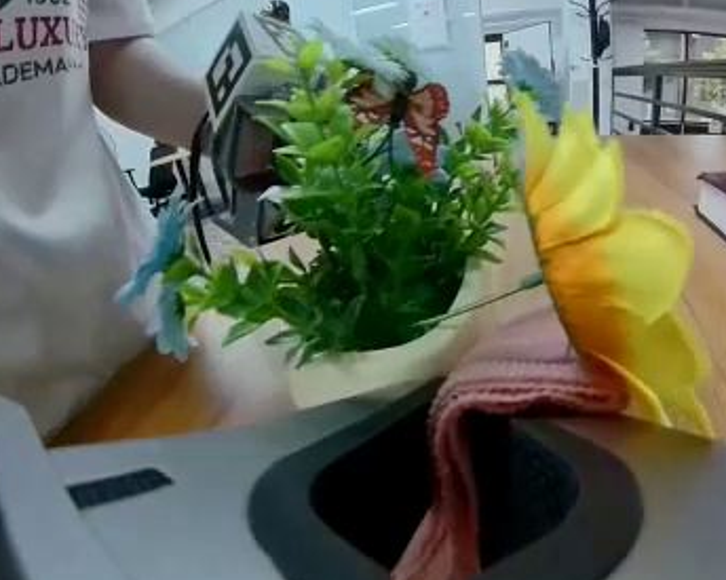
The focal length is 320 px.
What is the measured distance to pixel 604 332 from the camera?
0.066m

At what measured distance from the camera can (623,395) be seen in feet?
0.214

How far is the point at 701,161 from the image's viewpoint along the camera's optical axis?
12.30 inches

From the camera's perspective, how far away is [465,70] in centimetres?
218.8

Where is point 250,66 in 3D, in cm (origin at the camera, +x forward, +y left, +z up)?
(16.4, 7.4, 12.6)

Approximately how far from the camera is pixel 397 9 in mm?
2101

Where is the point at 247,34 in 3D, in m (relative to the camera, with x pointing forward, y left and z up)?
(0.165, 0.082, 0.152)

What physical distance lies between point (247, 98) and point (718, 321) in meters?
0.340

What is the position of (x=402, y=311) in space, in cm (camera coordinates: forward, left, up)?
(12.7, -1.5, -0.8)

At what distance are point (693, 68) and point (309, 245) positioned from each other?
1.721 meters

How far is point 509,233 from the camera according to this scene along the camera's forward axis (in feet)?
1.016

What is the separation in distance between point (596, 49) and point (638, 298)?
2.643 metres

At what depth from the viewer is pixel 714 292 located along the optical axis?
14.6 centimetres

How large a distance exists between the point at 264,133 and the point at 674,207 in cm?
41.7

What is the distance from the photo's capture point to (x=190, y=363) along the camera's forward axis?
280 millimetres

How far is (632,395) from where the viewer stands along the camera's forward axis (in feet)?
0.211
